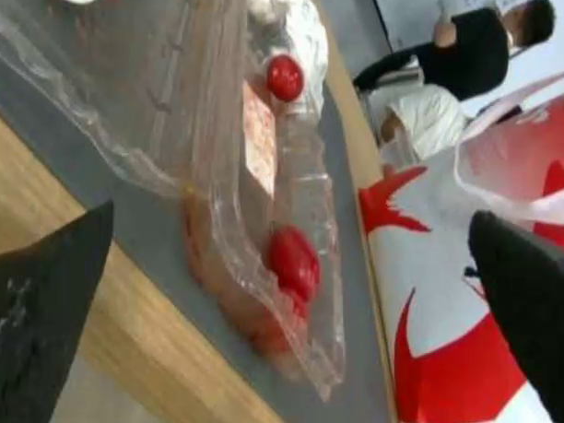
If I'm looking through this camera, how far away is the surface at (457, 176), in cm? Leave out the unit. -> 41.7
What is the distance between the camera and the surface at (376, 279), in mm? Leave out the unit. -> 496
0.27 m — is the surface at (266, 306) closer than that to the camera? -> Yep
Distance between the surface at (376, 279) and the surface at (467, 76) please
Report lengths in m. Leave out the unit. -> 2.132
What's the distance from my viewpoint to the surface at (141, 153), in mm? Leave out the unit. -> 169
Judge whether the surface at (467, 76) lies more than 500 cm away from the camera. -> Nope
